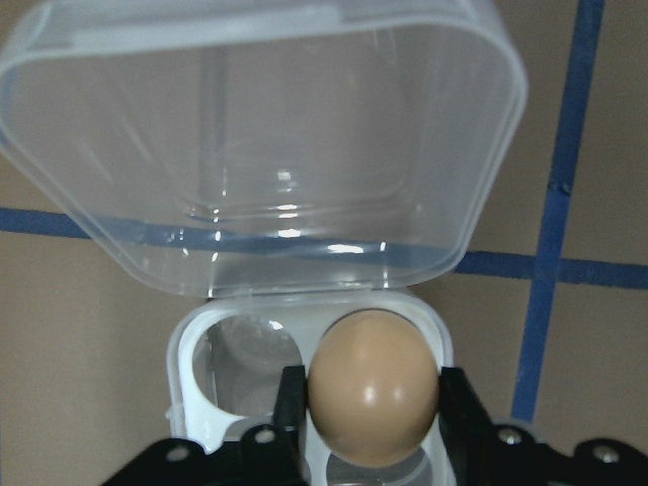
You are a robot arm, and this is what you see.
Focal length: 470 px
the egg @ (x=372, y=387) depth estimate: 14.0 cm
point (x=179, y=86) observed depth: 18.1 cm
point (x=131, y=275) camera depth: 19.6 cm
